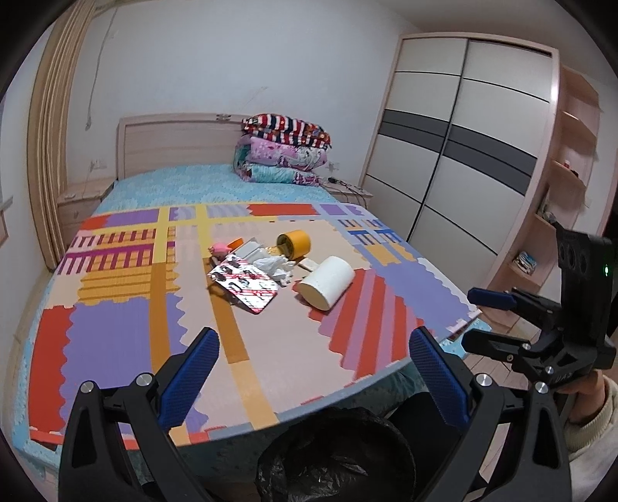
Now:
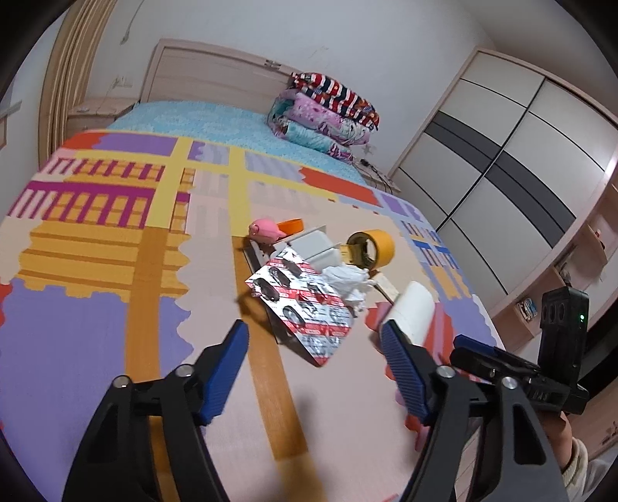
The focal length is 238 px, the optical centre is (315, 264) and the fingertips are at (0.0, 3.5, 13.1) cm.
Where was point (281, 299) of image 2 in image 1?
[227, 279]
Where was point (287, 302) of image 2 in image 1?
[231, 281]
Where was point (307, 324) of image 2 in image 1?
[244, 290]
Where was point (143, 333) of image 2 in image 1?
[158, 310]
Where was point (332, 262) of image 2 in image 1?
[260, 256]
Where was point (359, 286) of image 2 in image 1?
[281, 266]
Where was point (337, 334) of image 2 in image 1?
[266, 294]
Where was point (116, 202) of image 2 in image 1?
[131, 255]
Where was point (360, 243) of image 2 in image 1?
[285, 242]
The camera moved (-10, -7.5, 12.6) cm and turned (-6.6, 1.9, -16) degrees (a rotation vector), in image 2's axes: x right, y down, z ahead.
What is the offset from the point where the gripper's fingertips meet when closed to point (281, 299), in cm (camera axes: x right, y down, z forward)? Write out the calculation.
In image 1: (227, 279)
Lens distortion: small
Without the rotation = (227, 279) rotated by (6.6, -1.9, 16) degrees = (221, 225)
Disparity in y = 225 - 299 = -74 px
Pixels from centre = 225 - 264 = -39 px
Depth = (focal length * move down - pixels from centre * move ahead) / disparity = (238 * (-7.5) - (-39) * 12.6) / (-74) = (-1785 - (-491.4)) / (-74) = -1293.6 / (-74) = 17.5 cm
Right of the camera = (x - centre x) * depth / focal length = (281 - 315) * 17.5 / 238 = -2.5 cm
Down from the camera = (y - centre y) * depth / focal length = (299 - 264) * 17.5 / 238 = 2.6 cm
Offset = (right, down, depth) - fingertips = (-2.5, 2.6, 17.5) - (0.0, 3.5, 13.1) = (-2.5, -0.9, 4.4) cm
Between the fingers? no
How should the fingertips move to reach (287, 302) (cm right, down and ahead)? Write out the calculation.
In image 1: (231, 281)
Lens distortion: small
Without the rotation = (231, 281) rotated by (6.6, -1.9, 16) degrees = (224, 229)
Disparity in y = 229 - 302 = -73 px
Pixels from centre = 229 - 264 = -35 px
Depth = (focal length * move down - pixels from centre * move ahead) / disparity = (238 * (-7.5) - (-35) * 12.6) / (-73) = (-1785 - (-441)) / (-73) = -1344 / (-73) = 18.4 cm
Right of the camera = (x - centre x) * depth / focal length = (287 - 315) * 18.4 / 238 = -2.2 cm
Down from the camera = (y - centre y) * depth / focal length = (302 - 264) * 18.4 / 238 = 2.9 cm
Offset = (right, down, depth) - fingertips = (-2.2, 2.9, 18.4) - (0.0, 3.5, 13.1) = (-2.2, -0.6, 5.3) cm
Between the fingers? no
